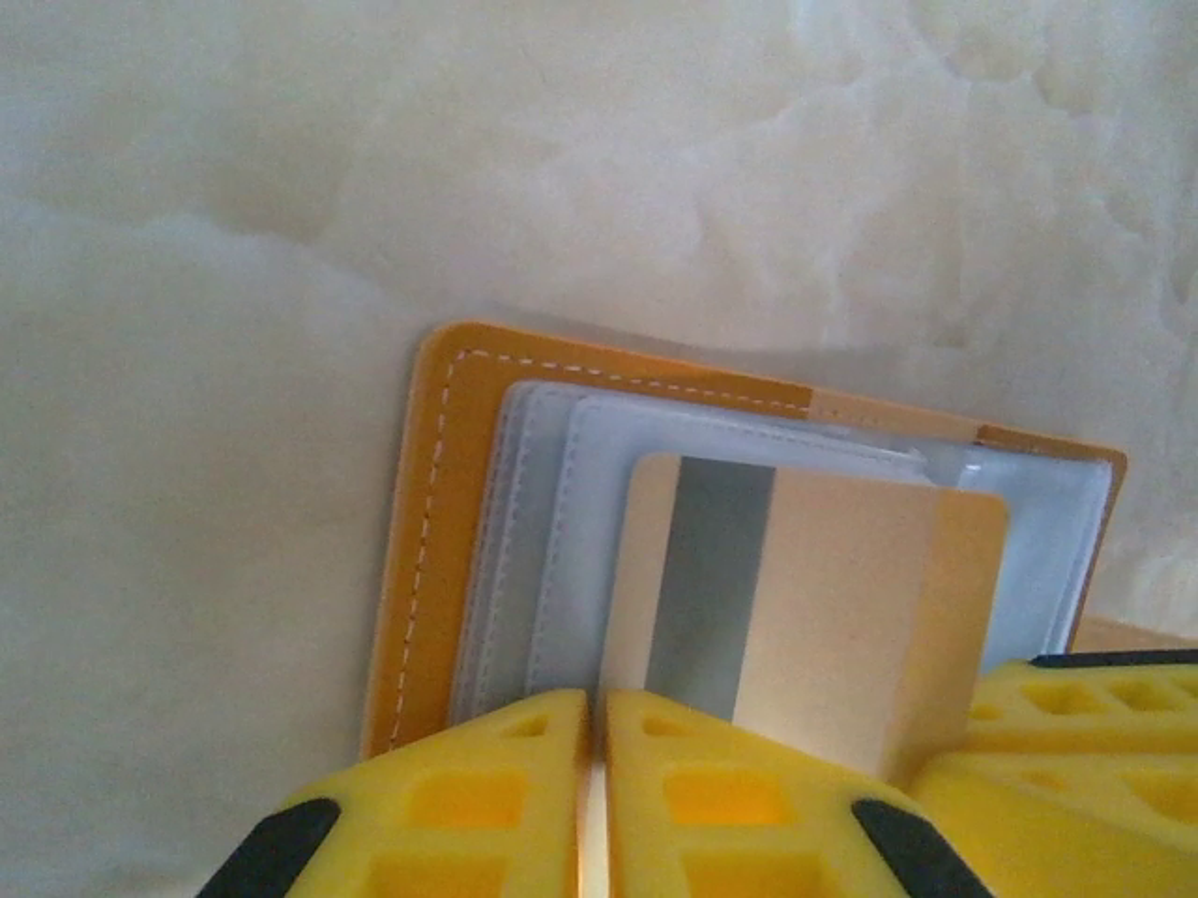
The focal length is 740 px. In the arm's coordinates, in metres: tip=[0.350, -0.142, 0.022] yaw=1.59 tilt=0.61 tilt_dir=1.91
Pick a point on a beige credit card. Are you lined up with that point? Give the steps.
Beige credit card: at (809, 607)
Where the gripper would land if lowered vertically: (555, 688)
Error right in the picture ≈ 0.023 m
Error up in the picture ≈ 0.016 m
Picture right, in the arm's axes = (cos(yaw), sin(yaw)) = (cos(1.59), sin(1.59)) = (-0.019, 1.000)
Picture up, in the arm's axes = (-sin(yaw), cos(yaw)) = (-1.000, -0.019)
Move = error right · picture right + error up · picture up = 0.023 · (-0.019, 1.000) + 0.016 · (-1.000, -0.019) = (-0.016, 0.023) m
Goal = tip + move = (0.350, -0.142) + (-0.016, 0.023) = (0.334, -0.119) m
Distance to move = √((-0.016)² + 0.023²) = 0.028 m
Lined up (within 0.02 m)? 0.028 ≥ 0.02, so no
